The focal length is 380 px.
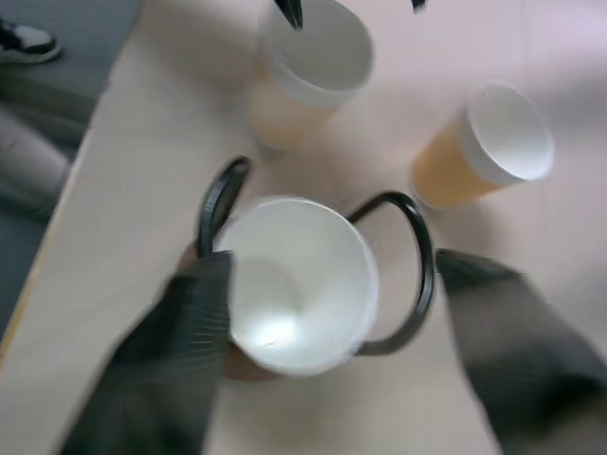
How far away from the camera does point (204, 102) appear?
27.5 centimetres

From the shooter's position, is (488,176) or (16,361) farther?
(488,176)

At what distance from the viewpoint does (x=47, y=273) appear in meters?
0.21

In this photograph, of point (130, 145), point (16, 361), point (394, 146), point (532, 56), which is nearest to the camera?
point (16, 361)

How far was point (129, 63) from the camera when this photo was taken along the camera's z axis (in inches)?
10.50

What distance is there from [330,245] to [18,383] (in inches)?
6.86

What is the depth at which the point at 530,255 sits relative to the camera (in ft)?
1.12

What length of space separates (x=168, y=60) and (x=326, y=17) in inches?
4.91

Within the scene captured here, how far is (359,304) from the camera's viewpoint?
0.17m

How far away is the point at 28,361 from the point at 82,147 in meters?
0.13

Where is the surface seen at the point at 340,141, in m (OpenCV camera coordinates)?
(0.032, -0.071, 0.305)

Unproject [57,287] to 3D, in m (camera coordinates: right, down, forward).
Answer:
(-0.136, 0.033, 0.208)

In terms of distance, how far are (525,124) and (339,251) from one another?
188mm

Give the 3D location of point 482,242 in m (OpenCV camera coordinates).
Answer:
(0.158, 0.012, 0.324)

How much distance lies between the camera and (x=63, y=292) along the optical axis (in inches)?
8.20

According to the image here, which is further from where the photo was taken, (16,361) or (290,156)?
(290,156)

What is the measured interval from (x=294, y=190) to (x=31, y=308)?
0.18m

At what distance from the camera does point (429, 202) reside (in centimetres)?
31.4

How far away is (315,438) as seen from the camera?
23.0 centimetres

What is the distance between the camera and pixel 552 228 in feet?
1.19

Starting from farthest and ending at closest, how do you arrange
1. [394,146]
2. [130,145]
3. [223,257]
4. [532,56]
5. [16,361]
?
1. [532,56]
2. [394,146]
3. [130,145]
4. [16,361]
5. [223,257]

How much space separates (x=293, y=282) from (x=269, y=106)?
113 millimetres
